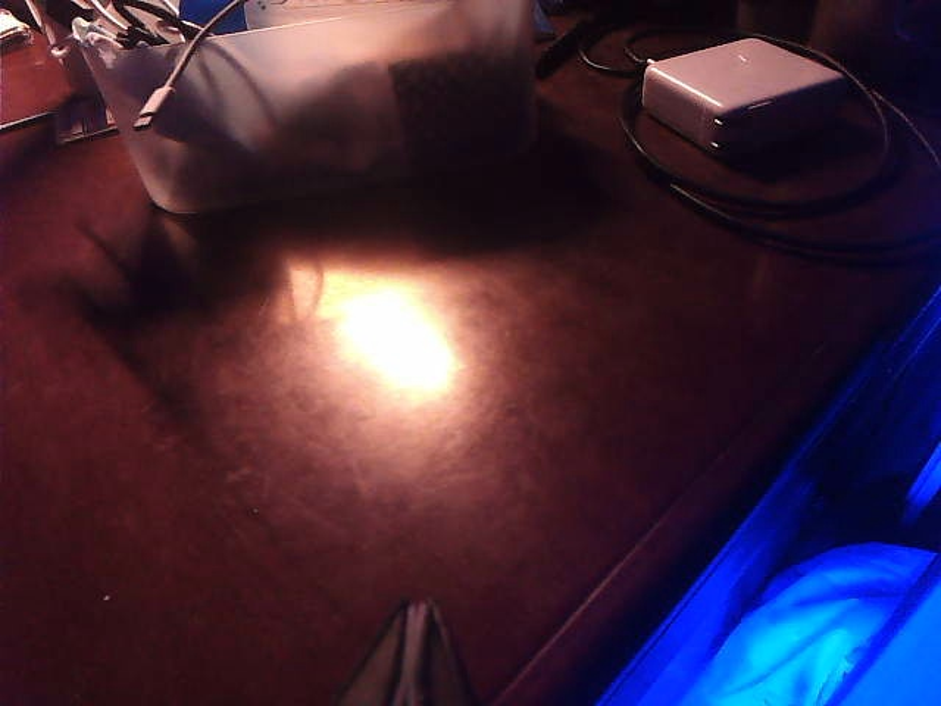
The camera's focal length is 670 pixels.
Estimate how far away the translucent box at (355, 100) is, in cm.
34.2
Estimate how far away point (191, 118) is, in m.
0.327
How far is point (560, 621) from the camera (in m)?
0.179
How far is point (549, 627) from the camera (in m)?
0.178
